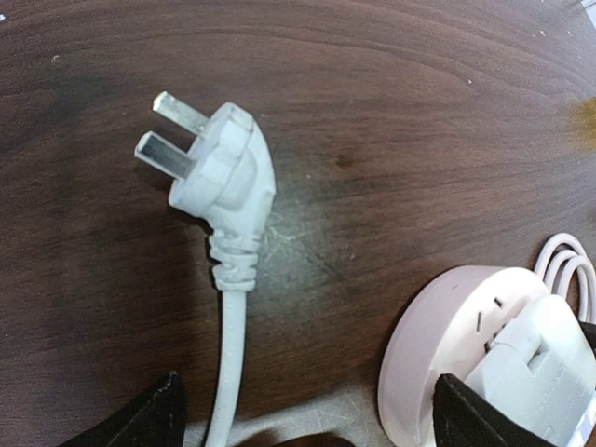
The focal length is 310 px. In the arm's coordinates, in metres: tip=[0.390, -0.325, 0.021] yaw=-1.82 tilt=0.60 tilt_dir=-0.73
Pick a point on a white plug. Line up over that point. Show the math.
White plug: at (224, 177)
Going straight down, the gripper lands at: (295, 378)
Error right in the image ≈ -0.028 m
Error up in the image ≈ 0.065 m
Image right, in the arm's axes = (cos(yaw), sin(yaw)) = (cos(-1.82), sin(-1.82)) = (-0.247, -0.969)
Image up, in the arm's axes = (-sin(yaw), cos(yaw)) = (0.969, -0.247)
Move = error right × image right + error up × image up = -0.028 × (-0.247, -0.969) + 0.065 × (0.969, -0.247) = (0.070, 0.011) m
New position = tip + move = (0.390, -0.325) + (0.070, 0.011) = (0.460, -0.314) m
Distance to move = √(0.070² + 0.011²) = 0.071 m
Lined up to begin with (within 0.02 m)? 0.071 ≥ 0.02, so no
